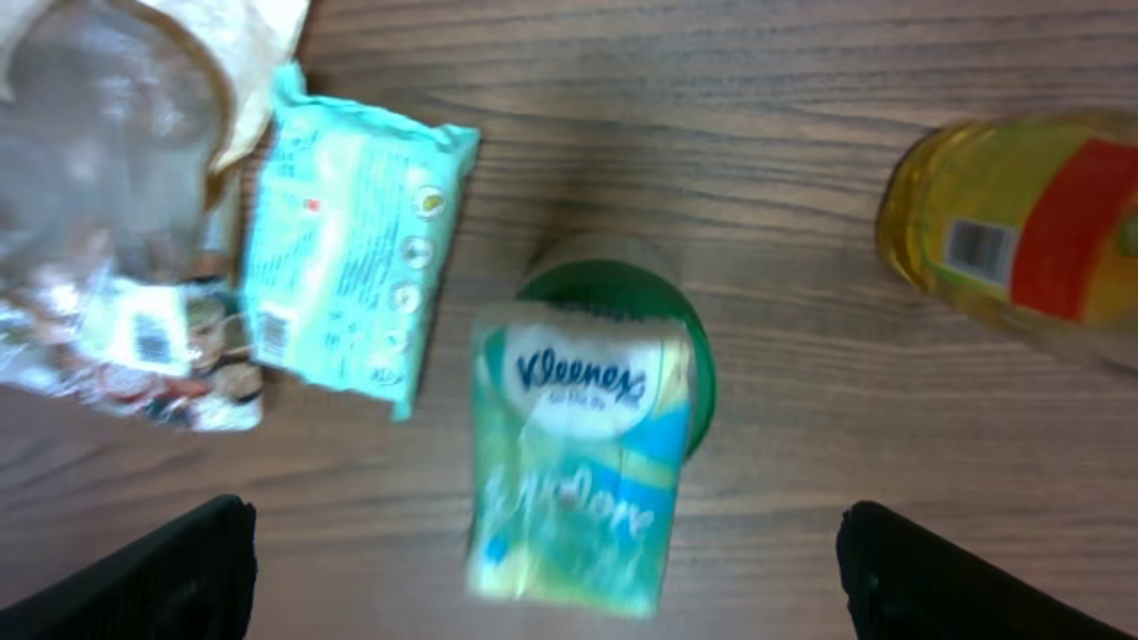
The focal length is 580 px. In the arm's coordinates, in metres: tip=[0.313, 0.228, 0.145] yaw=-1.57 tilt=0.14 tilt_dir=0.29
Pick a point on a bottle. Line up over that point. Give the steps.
Bottle: at (1009, 207)
Going straight down, the gripper lands at: (571, 417)
Error right in the picture ≈ 0.120 m
Error up in the picture ≈ 0.045 m
Picture right, in the arm's axes = (cos(yaw), sin(yaw)) = (cos(-1.57), sin(-1.57)) = (0.001, -1.000)
Picture up, in the arm's axes = (-sin(yaw), cos(yaw)) = (1.000, 0.001)
Move = error right × picture right + error up × picture up = 0.120 × (0.001, -1.000) + 0.045 × (1.000, 0.001) = (0.045, -0.120) m
New position = tip + move = (0.313, 0.228) + (0.045, -0.120) = (0.358, 0.108) m
Distance to move = √(0.045² + (-0.120)²) = 0.128 m
Already lined up (within 0.02 m)? 0.128 ≥ 0.02, so no
